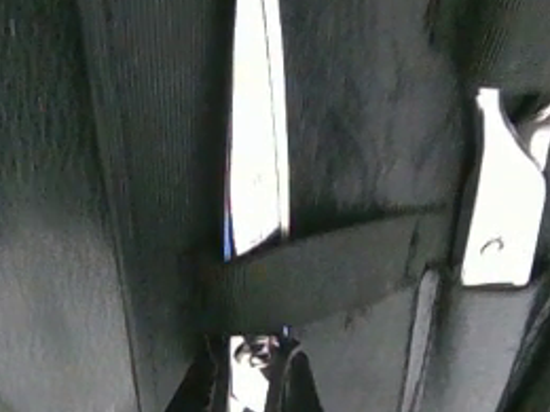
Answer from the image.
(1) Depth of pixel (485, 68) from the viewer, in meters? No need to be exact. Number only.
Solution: 0.10
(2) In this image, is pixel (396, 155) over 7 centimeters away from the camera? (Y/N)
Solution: Y
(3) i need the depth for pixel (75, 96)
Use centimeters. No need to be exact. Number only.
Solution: 10
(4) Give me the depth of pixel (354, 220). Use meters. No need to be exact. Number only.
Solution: 0.13
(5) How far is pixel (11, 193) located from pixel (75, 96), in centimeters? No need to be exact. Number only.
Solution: 2
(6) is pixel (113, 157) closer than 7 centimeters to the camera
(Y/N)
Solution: N
